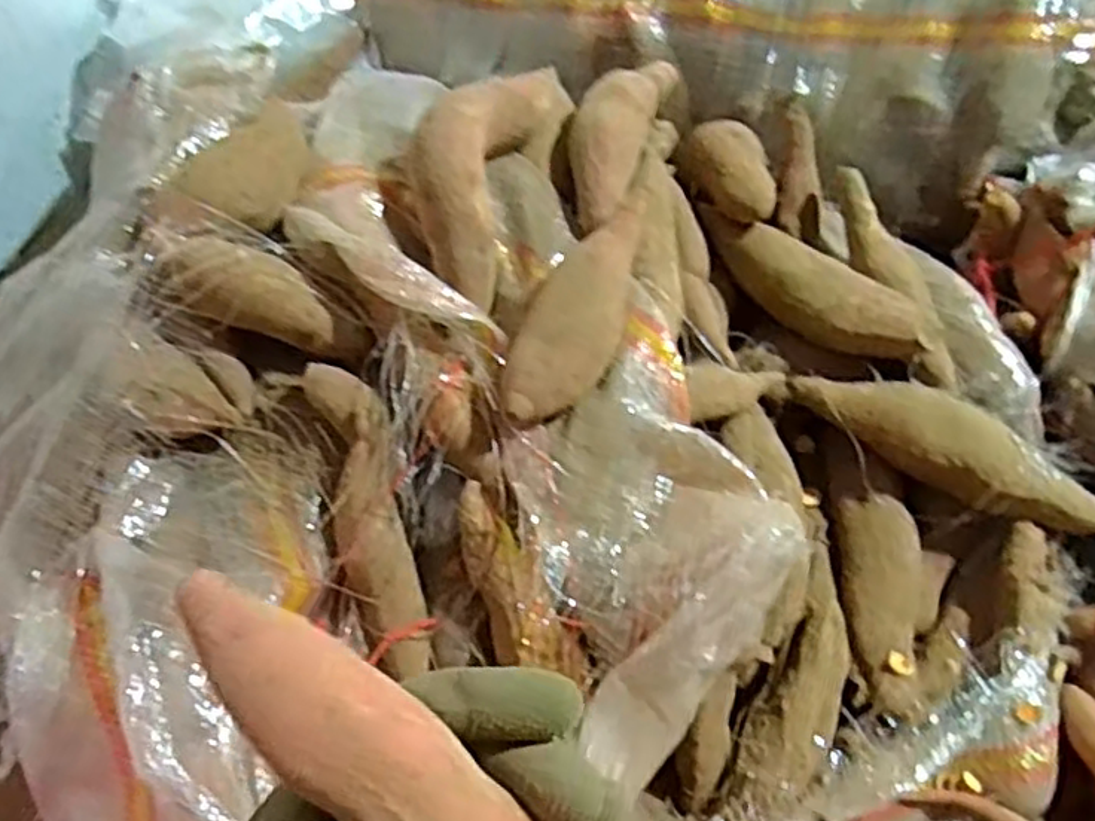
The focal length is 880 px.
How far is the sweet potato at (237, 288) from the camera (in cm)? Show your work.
Edge pixels: (162, 261), (334, 319)
Physical size ~ 10.2 cm
Size in the image = sqrt((334 - 162)**2 + (319 - 261)**2) = 182 px
Distance from the camera = focal length * physical size / size in the image = 880 * 10.2 / 182 = 49.3 cm
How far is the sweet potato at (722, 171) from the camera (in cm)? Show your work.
Edge pixels: (730, 119), (730, 219)
Physical size ~ 7.0 cm
Size in the image = 219 - 119 = 100 px
Distance from the camera = focal length * physical size / size in the image = 880 * 7.0 / 100 = 61.6 cm
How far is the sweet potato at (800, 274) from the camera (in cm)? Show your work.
Edge pixels: (704, 225), (925, 338)
Physical size ~ 16.3 cm
Size in the image = sqrt((925 - 704)**2 + (338 - 225)**2) = 248 px
Distance from the camera = focal length * physical size / size in the image = 880 * 16.3 / 248 = 57.8 cm
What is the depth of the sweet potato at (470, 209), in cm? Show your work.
Edge pixels: (553, 68), (460, 294)
Physical size ~ 15.0 cm
Size in the image = sqrt((553 - 460)**2 + (294 - 68)**2) = 244 px
Distance from the camera = focal length * physical size / size in the image = 880 * 15.0 / 244 = 54.1 cm
